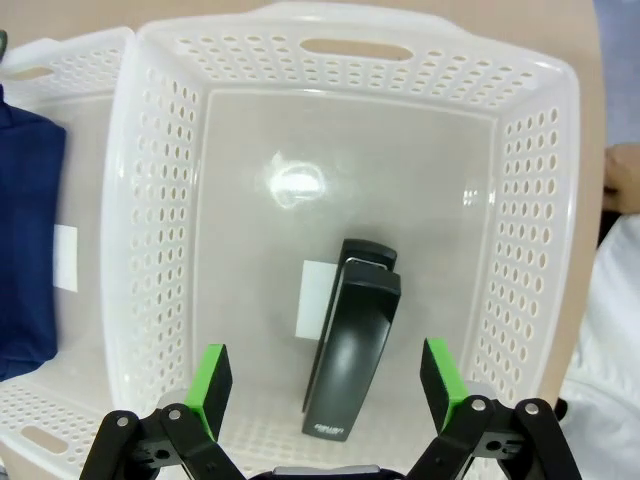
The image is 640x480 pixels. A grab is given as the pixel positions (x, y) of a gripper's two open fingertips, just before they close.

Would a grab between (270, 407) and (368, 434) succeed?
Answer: No

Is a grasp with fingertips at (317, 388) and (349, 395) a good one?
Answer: No

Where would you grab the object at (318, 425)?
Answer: [[302, 341], [389, 360]]

